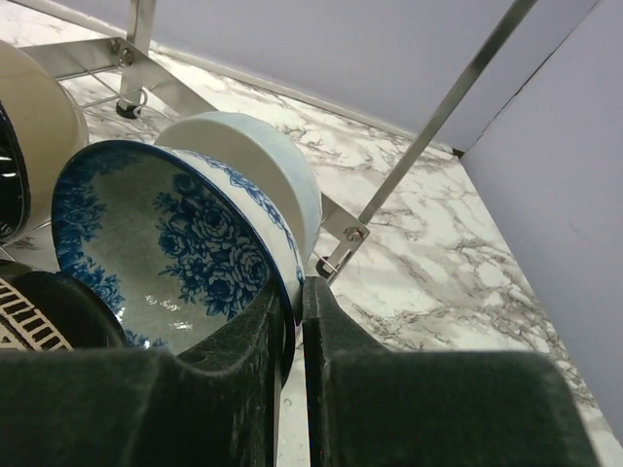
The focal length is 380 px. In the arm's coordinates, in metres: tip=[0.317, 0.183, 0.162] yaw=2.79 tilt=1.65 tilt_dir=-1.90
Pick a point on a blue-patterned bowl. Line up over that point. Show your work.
Blue-patterned bowl: pixel (163, 229)
Spot straight below the gripper: (295, 282)
Gap right in the image ≈ -0.055 m
Gap up in the image ≈ 0.034 m
Image right, in the arm's axes = (cos(yaw), sin(yaw)) = (cos(2.79), sin(2.79)) = (-0.939, 0.344)
Image up, in the arm's axes = (-sin(yaw), cos(yaw)) = (-0.344, -0.939)
Move = gap right × image right + gap up × image up = -0.055 × (-0.939, 0.344) + 0.034 × (-0.344, -0.939) = (0.040, -0.051) m
Target = tip + move = (0.317, 0.183) + (0.040, -0.051) = (0.357, 0.132) m
Length of the move = √(0.040² + (-0.051)²) = 0.065 m
Lined up already (within 0.02 m)? 0.065 ≥ 0.02, so no
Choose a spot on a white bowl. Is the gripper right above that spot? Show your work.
White bowl: pixel (238, 140)
Spot straight below the gripper: (295, 282)
Gap right in the image ≈ -0.033 m
Gap up in the image ≈ 0.086 m
Image right, in the arm's axes = (cos(yaw), sin(yaw)) = (cos(2.79), sin(2.79)) = (-0.939, 0.344)
Image up, in the arm's axes = (-sin(yaw), cos(yaw)) = (-0.344, -0.939)
Move = gap right × image right + gap up × image up = -0.033 × (-0.939, 0.344) + 0.086 × (-0.344, -0.939) = (0.001, -0.092) m
Target = tip + move = (0.317, 0.183) + (0.001, -0.092) = (0.318, 0.091) m
Length of the move = √(0.001² + (-0.092)²) = 0.092 m
Lined up (within 0.02 m)? 0.092 ≥ 0.02, so no
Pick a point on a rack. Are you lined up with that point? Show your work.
Rack: pixel (81, 58)
Spot straight below the gripper: (295, 282)
Gap right in the image ≈ -0.167 m
Gap up in the image ≈ 0.238 m
Image right, in the arm's axes = (cos(yaw), sin(yaw)) = (cos(2.79), sin(2.79)) = (-0.939, 0.344)
Image up, in the arm's axes = (-sin(yaw), cos(yaw)) = (-0.344, -0.939)
Move = gap right × image right + gap up × image up = -0.167 × (-0.939, 0.344) + 0.238 × (-0.344, -0.939) = (0.075, -0.281) m
Target = tip + move = (0.317, 0.183) + (0.075, -0.281) = (0.392, -0.098) m
Length of the move = √(0.075² + (-0.281)²) = 0.291 m
Lined up (within 0.02 m)? 0.291 ≥ 0.02, so no
